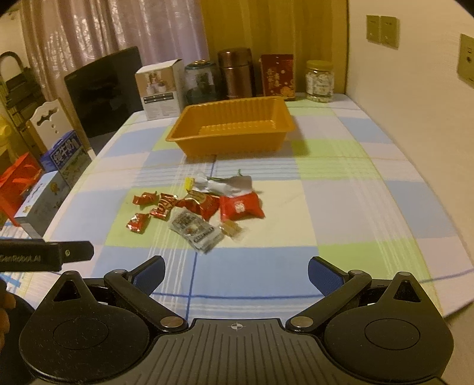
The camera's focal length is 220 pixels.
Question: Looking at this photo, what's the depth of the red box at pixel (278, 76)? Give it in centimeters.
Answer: 61 centimeters.

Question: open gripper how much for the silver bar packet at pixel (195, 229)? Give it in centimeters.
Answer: 4 centimeters.

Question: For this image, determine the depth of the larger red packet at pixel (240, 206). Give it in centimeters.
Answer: 33 centimeters.

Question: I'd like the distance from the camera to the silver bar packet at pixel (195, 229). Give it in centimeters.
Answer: 32 centimeters.

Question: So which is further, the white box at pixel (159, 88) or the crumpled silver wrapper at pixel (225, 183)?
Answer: The white box.

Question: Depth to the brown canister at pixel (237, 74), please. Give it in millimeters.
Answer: 604 millimeters.

